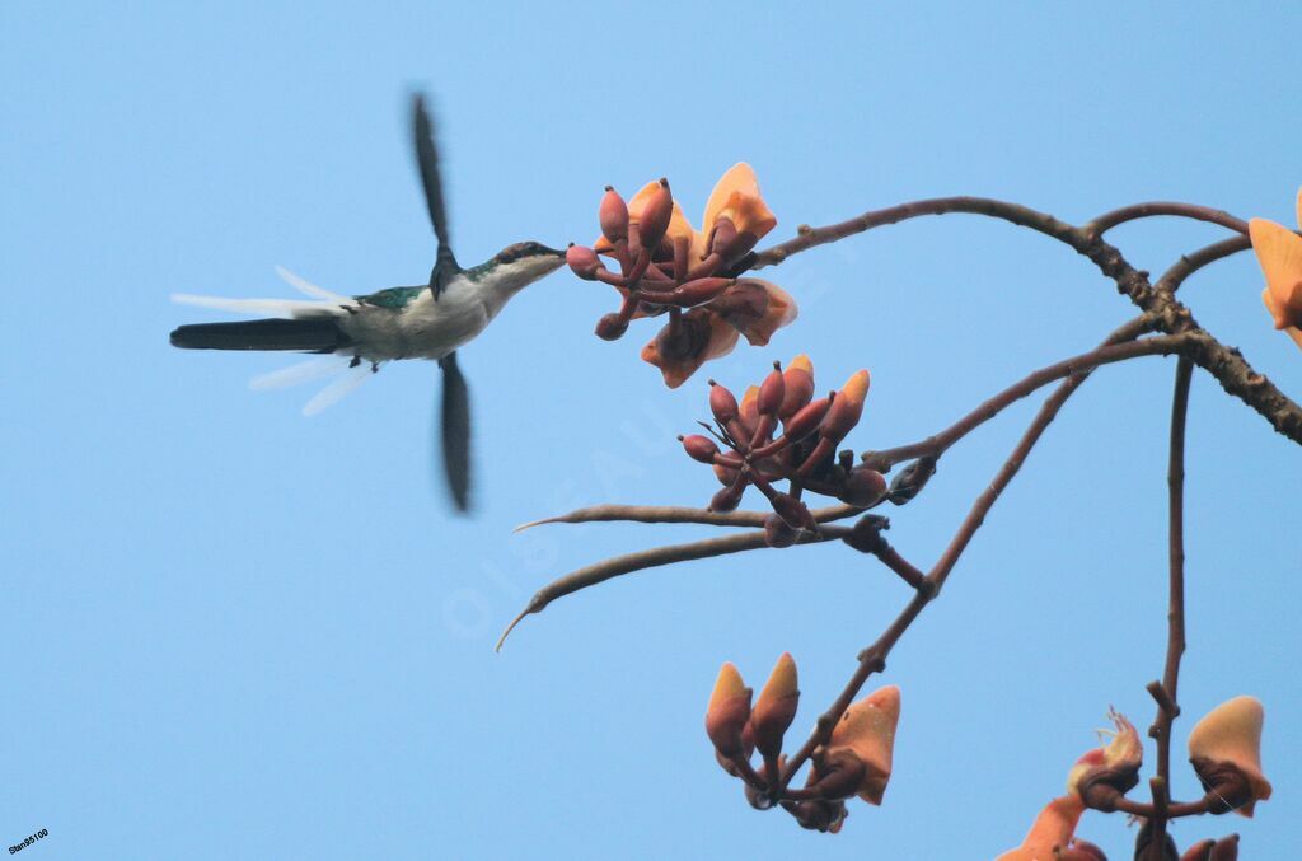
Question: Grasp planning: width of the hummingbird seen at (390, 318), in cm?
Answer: around 12.5cm

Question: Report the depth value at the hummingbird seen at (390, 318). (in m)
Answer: around 0.645m

